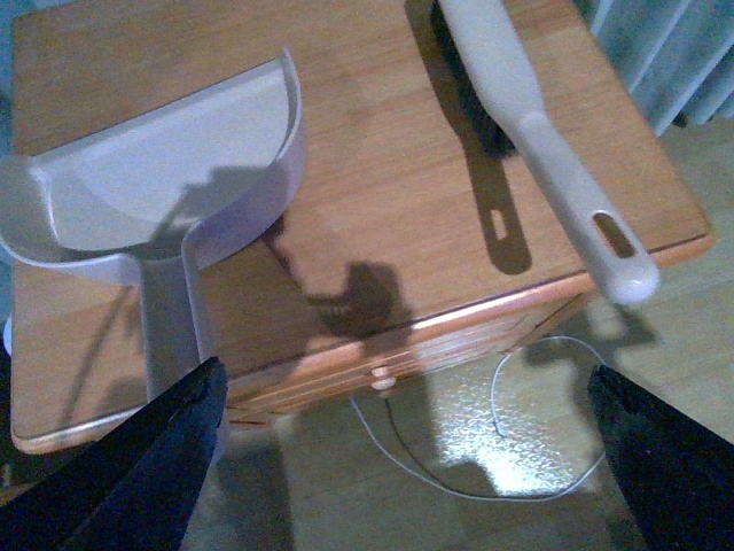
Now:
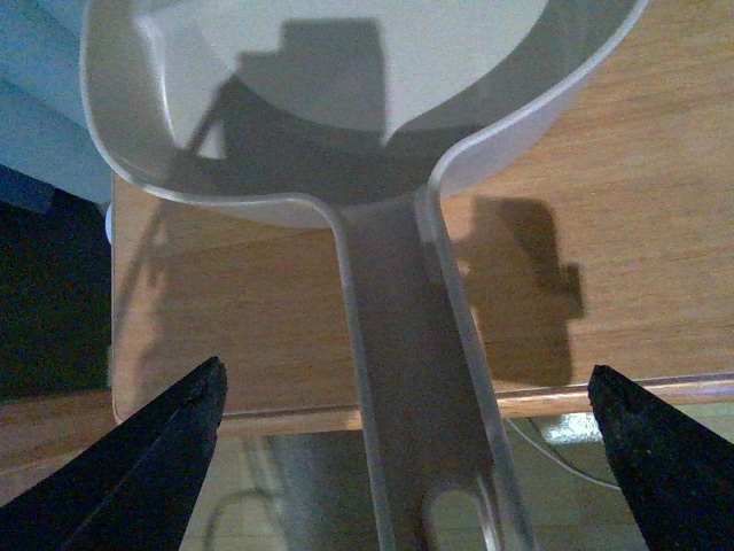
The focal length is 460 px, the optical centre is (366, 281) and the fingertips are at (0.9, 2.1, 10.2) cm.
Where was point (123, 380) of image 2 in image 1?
[20, 407]
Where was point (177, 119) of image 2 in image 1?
[60, 231]
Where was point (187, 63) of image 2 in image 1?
[67, 195]
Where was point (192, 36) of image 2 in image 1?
[70, 178]
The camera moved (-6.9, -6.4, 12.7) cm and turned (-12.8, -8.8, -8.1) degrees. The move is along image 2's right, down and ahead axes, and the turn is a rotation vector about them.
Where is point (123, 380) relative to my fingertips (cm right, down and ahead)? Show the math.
Match in image 1: (20, 407)
Lens distortion: small
Corrected for the turn = (20, 407) rotated by (12.8, 8.8, 8.1) degrees = (120, 256)
Shift in y = 256 - 380 = -124 px
Pixels from centre = 256 - 281 = -25 px
Depth = (focal length * move down - pixels from centre * move ahead) / shift = (460 * (-6.4) - (-25) * 12.7) / (-124) = (-2944 - (-317.5)) / (-124) = -2626.5 / (-124) = 21.2 cm
Right of the camera: about -11.4 cm
Down from the camera: about 4.6 cm
Offset = (right, down, depth) - fingertips = (-11.4, 4.6, 21.2) - (0.9, 2.1, 10.2) = (-12.3, 2.5, 11.0) cm
Between the fingers? no
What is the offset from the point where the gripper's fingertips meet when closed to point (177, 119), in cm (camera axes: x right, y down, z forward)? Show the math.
Match in image 1: (60, 231)
Lens distortion: small
Corrected for the turn = (60, 231) rotated by (12.8, 8.8, 8.1) degrees = (156, 94)
Shift in y = 94 - 119 = -25 px
Pixels from centre = 94 - 281 = -187 px
Depth = (focal length * move down - pixels from centre * move ahead) / shift = (460 * (-6.4) - (-187) * 12.7) / (-25) = (-2944 - (-2374.9)) / (-25) = -569.1 / (-25) = 22.8 cm
Right of the camera = (x - centre x) * depth / focal length = (177 - 366) * 22.8 / 460 = -9.4 cm
Down from the camera = (y - centre y) * depth / focal length = (119 - 281) * 22.8 / 460 = -8.0 cm
Offset = (right, down, depth) - fingertips = (-9.4, -8.0, 22.8) - (0.9, 2.1, 10.2) = (-10.3, -10.1, 12.6) cm
Between the fingers? no
